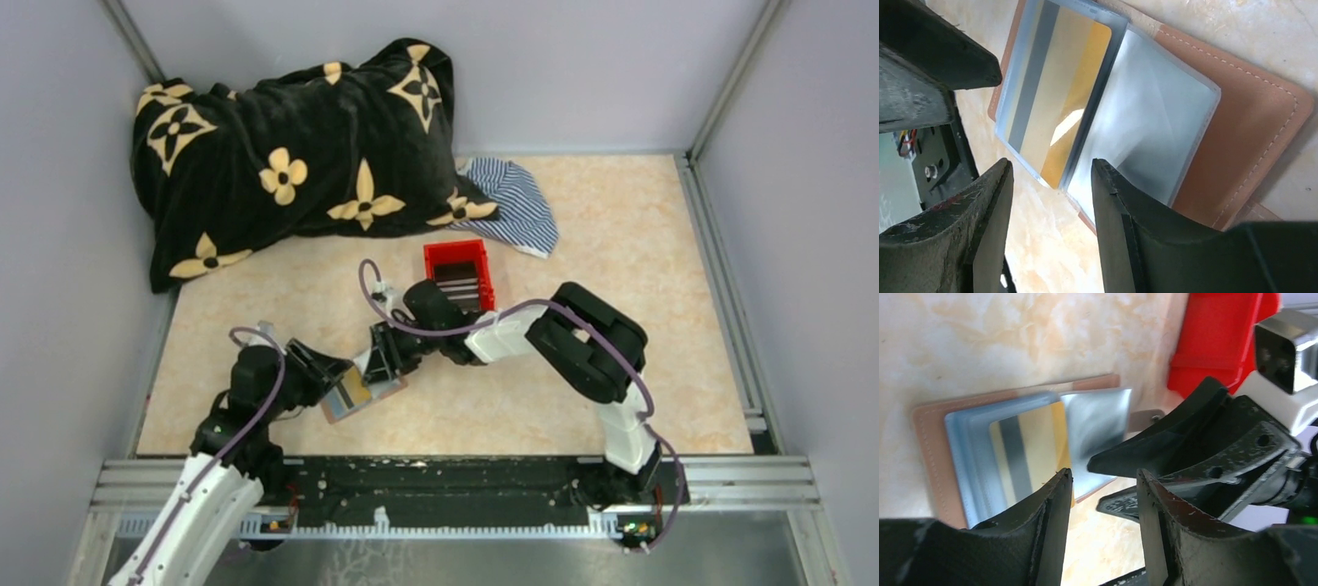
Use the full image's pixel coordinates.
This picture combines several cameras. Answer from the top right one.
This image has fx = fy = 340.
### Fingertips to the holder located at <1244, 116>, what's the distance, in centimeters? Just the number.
7.8

